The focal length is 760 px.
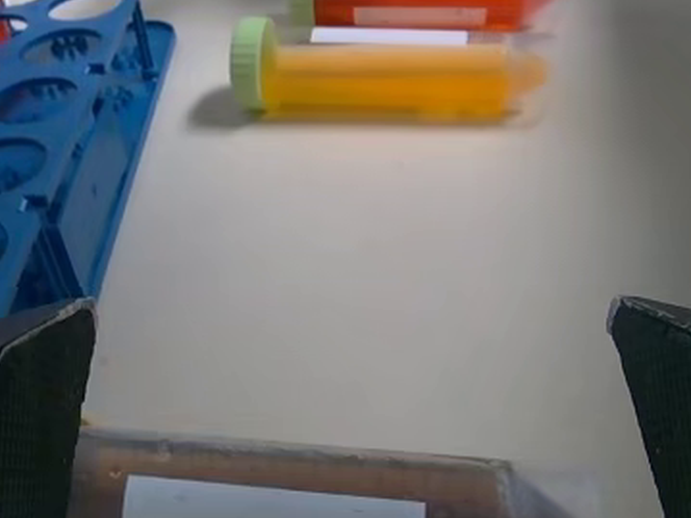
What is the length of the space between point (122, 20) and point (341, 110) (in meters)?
0.088

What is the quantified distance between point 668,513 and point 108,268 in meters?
0.185

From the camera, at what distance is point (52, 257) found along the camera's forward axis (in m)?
0.196

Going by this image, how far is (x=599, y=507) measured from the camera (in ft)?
0.548

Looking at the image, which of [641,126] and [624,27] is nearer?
[641,126]

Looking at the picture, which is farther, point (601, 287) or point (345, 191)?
point (345, 191)

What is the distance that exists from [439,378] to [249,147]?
12.7 centimetres

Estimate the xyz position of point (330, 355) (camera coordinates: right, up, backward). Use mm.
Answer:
(-4, -26, -203)

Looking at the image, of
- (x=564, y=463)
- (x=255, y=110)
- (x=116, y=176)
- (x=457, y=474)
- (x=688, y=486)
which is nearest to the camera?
(x=688, y=486)

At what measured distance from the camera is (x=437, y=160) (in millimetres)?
267

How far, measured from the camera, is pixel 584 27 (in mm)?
331

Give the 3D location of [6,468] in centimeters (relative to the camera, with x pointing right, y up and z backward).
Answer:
(-3.3, -2.0, -7.0)

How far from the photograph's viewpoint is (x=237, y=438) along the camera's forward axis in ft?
0.605

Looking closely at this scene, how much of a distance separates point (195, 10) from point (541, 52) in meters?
0.166

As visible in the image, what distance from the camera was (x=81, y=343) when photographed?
0.093m

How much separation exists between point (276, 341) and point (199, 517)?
0.068m

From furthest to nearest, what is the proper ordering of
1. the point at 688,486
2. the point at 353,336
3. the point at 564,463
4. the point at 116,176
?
the point at 116,176 > the point at 353,336 > the point at 564,463 > the point at 688,486

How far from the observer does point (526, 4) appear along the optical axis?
12.77 inches

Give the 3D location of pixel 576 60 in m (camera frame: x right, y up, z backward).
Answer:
(0.092, 0.080, -0.311)

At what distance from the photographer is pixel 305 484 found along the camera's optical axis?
14.7 centimetres

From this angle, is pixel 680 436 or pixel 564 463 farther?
pixel 564 463

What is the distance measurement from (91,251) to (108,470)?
3.73 inches

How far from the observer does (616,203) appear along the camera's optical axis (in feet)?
0.801
